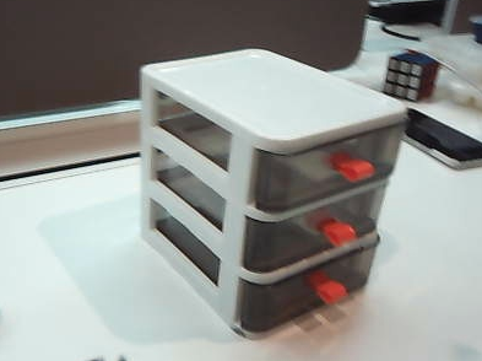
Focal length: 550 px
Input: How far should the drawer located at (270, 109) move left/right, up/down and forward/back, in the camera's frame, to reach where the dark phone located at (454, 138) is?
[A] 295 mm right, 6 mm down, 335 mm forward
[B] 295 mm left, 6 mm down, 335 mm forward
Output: [A] 295 mm right, 6 mm down, 335 mm forward
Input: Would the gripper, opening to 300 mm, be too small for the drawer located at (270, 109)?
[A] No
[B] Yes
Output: [A] No
